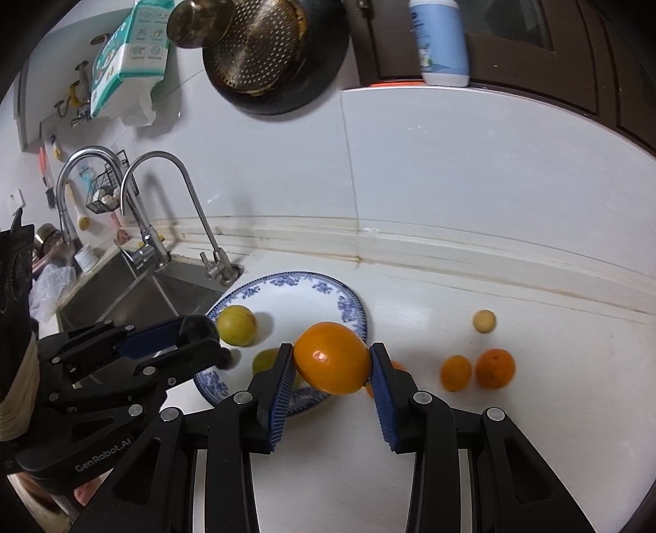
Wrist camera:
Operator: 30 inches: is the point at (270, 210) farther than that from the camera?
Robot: no
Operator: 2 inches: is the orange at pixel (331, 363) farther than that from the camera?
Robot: yes
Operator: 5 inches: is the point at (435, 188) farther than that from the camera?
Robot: yes
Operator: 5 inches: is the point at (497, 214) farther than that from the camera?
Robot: yes
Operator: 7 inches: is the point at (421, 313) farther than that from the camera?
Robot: yes
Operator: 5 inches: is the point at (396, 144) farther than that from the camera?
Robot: yes
